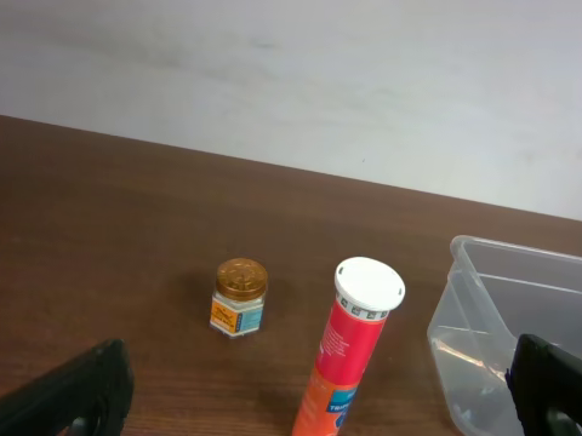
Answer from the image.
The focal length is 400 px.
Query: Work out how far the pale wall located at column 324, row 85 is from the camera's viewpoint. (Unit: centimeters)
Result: 56.9
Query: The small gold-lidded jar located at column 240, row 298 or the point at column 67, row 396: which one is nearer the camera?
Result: point at column 67, row 396
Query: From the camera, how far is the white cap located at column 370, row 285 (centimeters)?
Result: 17.8
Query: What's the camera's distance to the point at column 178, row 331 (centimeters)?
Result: 31.7
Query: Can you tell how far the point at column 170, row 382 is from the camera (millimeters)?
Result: 277
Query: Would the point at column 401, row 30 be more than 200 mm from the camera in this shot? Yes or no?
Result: Yes
